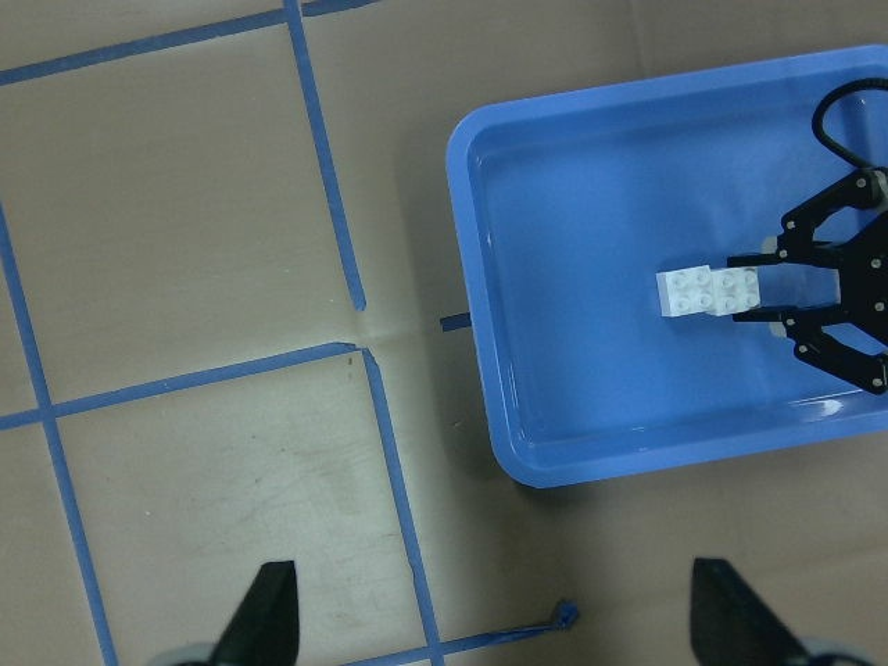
<question>Is the blocks at pixel [706, 290] leftwards compared to the claw?</question>
<answer>no</answer>
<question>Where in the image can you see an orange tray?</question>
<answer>not in frame</answer>
<question>sideways offset the tray at pixel [584, 390] vs gripper
(in millimetres) No need to be exact. Write numbers in words.</question>
<answer>eighty-seven millimetres right</answer>
